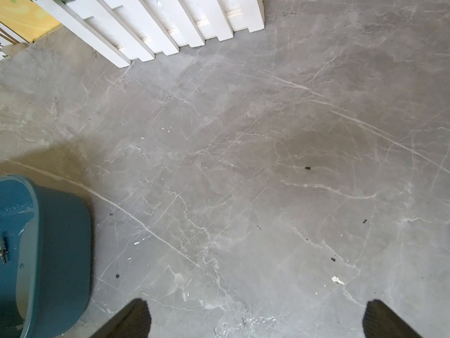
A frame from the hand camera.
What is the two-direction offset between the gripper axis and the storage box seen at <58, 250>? left 0.189 m / down 0.069 m
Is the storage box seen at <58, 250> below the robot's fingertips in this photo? no
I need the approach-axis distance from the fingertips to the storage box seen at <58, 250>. 0.107 m
